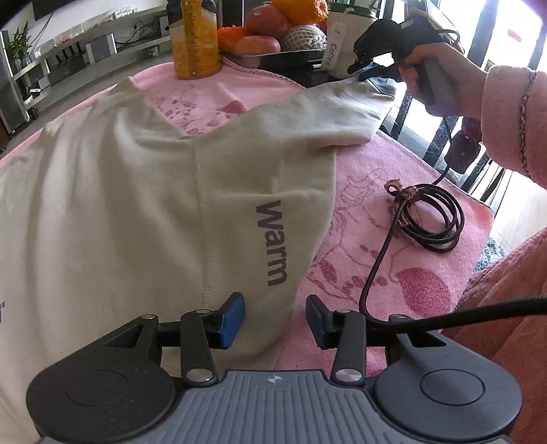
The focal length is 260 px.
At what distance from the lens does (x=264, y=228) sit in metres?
0.187

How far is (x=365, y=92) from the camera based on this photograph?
1.137 ft

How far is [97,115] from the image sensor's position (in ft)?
1.029

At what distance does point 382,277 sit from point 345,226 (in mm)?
53

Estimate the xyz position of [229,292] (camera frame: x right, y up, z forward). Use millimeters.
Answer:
(-31, -33, 162)

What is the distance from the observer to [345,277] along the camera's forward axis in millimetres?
178

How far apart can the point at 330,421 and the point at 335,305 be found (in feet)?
0.408

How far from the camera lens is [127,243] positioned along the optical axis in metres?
0.180

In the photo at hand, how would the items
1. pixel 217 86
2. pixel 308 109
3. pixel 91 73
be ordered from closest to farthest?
pixel 308 109, pixel 217 86, pixel 91 73

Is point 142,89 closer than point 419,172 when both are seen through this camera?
No

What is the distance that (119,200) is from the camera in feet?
0.665

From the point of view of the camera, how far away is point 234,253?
17.7 cm

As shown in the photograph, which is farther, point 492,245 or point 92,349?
point 492,245

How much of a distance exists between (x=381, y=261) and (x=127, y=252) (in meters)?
0.198

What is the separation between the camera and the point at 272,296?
161 mm

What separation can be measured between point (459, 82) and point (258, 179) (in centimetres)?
23.3

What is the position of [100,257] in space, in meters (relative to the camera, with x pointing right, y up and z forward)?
(-0.144, -0.012, 0.173)
